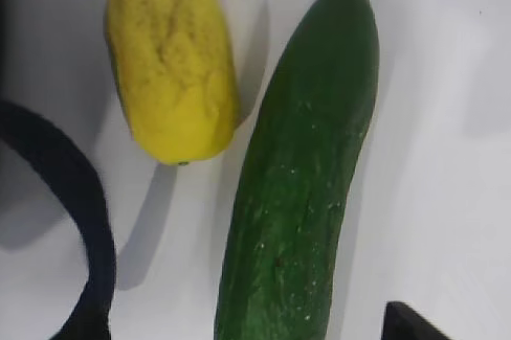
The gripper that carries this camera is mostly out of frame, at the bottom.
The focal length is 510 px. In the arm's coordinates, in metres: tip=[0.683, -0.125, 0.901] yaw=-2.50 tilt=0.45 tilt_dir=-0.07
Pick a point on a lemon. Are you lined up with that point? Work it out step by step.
Lemon: pixel (173, 77)
Spot straight below the gripper: (297, 281)
Error right in the picture ~ -0.045 m
Error up in the picture ~ 0.070 m
Picture right, in the arm's axes = (cos(yaw), sin(yaw)) = (cos(-2.50), sin(-2.50)) = (-0.801, -0.598)
Picture up, in the arm's axes = (-sin(yaw), cos(yaw)) = (0.598, -0.801)
Move = error right * picture right + error up * picture up = -0.045 * (-0.801, -0.598) + 0.070 * (0.598, -0.801) = (0.078, -0.029) m
New position = tip + move = (0.683, -0.125) + (0.078, -0.029) = (0.761, -0.154) m
Distance to move = sqrt(0.078**2 + (-0.029)**2) = 0.083 m
Lined up (within 0.02 m)? 0.083 >= 0.02, so no
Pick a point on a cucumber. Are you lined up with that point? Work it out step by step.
Cucumber: pixel (292, 241)
Spot straight below the gripper: (297, 281)
Error right in the picture ~ -0.002 m
Error up in the picture ~ 0.014 m
Picture right, in the arm's axes = (cos(yaw), sin(yaw)) = (cos(-2.50), sin(-2.50)) = (-0.801, -0.598)
Picture up, in the arm's axes = (-sin(yaw), cos(yaw)) = (0.598, -0.801)
Move = error right * picture right + error up * picture up = -0.002 * (-0.801, -0.598) + 0.014 * (0.598, -0.801) = (0.010, -0.010) m
New position = tip + move = (0.683, -0.125) + (0.010, -0.010) = (0.693, -0.135) m
Distance to move = sqrt(0.010**2 + (-0.010)**2) = 0.014 m
Lined up (within 0.02 m)? 0.014 < 0.02, so yes
